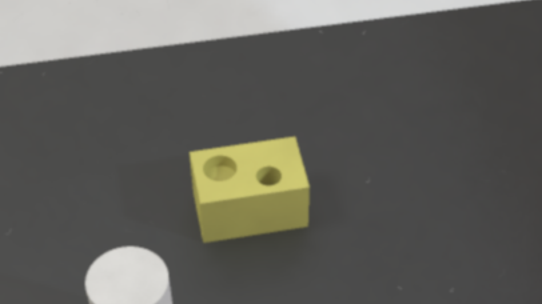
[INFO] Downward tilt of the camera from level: 48 degrees
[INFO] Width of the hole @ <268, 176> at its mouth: 0.018 m
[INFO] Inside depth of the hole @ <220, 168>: 0.011 m
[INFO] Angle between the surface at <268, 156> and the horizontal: 0 degrees
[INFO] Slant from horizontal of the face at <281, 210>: 90 degrees
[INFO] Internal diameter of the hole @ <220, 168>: 0.024 m
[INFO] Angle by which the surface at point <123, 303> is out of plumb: 90 degrees
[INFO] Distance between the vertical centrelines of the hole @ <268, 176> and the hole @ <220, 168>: 0.035 m
